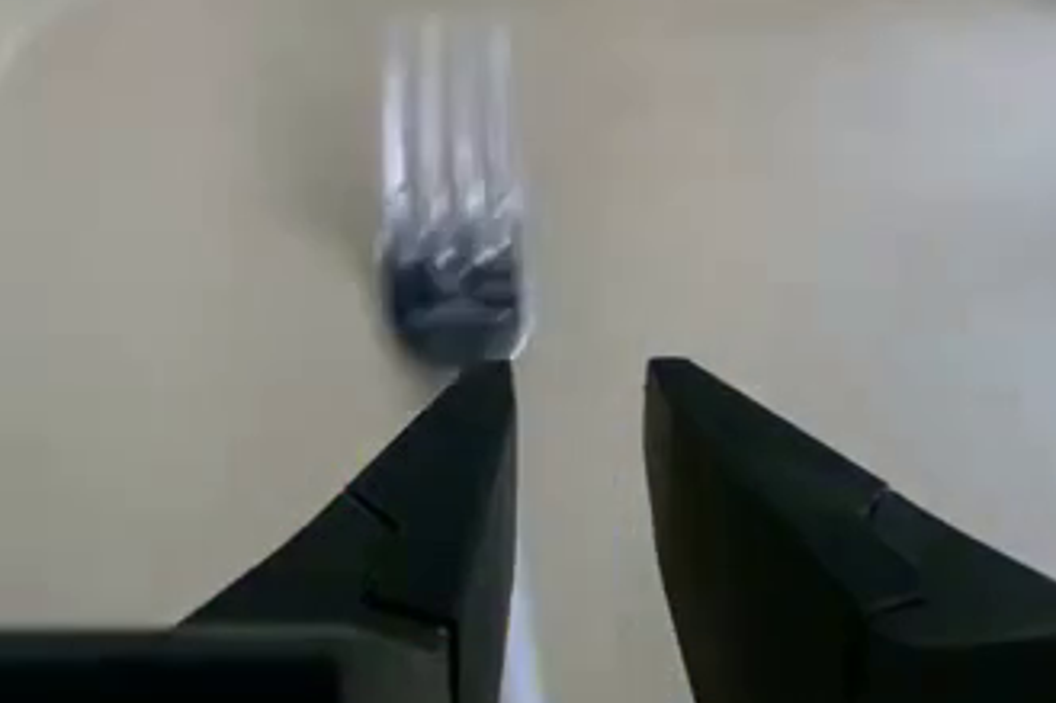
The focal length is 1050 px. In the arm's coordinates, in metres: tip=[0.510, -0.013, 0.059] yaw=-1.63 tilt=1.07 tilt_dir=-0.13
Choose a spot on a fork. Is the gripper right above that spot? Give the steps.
Fork: pixel (450, 255)
Going straight down, the gripper lands at: (522, 612)
Error right in the picture ≈ -0.013 m
Error up in the picture ≈ 0.063 m
Picture right, in the arm's axes = (cos(yaw), sin(yaw)) = (cos(-1.63), sin(-1.63)) = (-0.059, -0.998)
Picture up, in the arm's axes = (-sin(yaw), cos(yaw)) = (0.998, -0.059)
Move = error right * picture right + error up * picture up = -0.013 * (-0.059, -0.998) + 0.063 * (0.998, -0.059) = (0.064, 0.009) m
Goal = tip + move = (0.510, -0.013) + (0.064, 0.009) = (0.574, -0.004) m
Length of the move = sqrt(0.064^2 + 0.009^2) = 0.065 m
Lined up (within 0.02 m)? 0.065 >= 0.02, so no
